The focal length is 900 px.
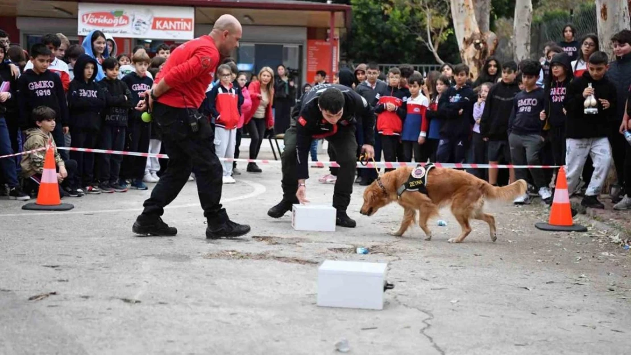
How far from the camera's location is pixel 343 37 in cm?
4225

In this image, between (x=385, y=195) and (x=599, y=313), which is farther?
(x=385, y=195)

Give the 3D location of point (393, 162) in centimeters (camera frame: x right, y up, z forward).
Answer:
(134, 26, 1543)

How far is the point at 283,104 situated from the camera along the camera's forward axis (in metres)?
27.3

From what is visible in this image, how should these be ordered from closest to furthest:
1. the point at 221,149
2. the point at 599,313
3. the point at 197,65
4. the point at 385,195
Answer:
the point at 599,313 < the point at 197,65 < the point at 385,195 < the point at 221,149

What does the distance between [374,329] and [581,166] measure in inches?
280

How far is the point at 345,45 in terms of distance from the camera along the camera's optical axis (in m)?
45.0

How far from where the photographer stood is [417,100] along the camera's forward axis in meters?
15.6

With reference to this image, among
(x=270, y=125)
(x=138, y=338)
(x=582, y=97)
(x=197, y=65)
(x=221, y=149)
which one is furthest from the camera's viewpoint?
(x=270, y=125)

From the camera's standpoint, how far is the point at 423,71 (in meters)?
31.0

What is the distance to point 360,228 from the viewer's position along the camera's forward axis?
33.0 ft

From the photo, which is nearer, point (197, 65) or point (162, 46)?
point (197, 65)

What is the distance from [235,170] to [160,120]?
9.01 meters

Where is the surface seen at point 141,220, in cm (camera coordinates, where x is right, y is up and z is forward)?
(-162, -40, 842)

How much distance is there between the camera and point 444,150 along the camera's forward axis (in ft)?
48.3

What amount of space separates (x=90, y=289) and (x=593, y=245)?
18.6 ft

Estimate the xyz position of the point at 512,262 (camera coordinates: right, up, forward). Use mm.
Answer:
(1770, -761, 8109)

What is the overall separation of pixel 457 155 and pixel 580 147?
3.21 m

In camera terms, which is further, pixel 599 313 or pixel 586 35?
pixel 586 35

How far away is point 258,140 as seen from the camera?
17688 mm

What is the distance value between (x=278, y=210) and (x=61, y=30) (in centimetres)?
2106

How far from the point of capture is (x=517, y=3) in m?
21.8

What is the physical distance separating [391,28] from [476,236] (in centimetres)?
3402
